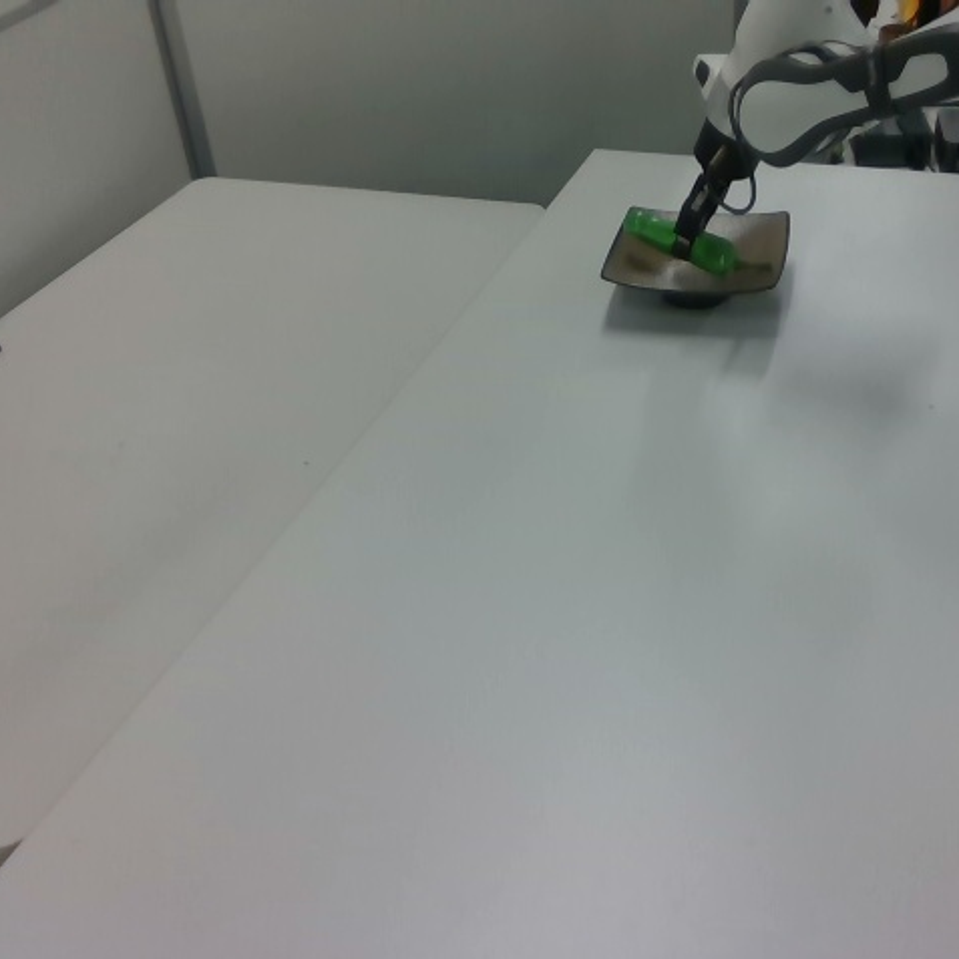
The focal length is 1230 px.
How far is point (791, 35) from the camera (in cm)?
122.4
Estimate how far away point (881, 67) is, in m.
1.089
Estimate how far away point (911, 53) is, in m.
1.069
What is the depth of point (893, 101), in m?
1.096
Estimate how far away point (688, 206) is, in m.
1.380
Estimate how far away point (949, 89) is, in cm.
106.3
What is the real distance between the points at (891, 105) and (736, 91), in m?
0.230
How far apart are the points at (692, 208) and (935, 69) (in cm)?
36.2
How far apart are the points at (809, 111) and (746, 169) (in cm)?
22.1
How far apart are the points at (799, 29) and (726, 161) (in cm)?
17.4
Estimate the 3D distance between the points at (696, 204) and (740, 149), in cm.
7.6
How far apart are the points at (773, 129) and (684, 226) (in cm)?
25.9
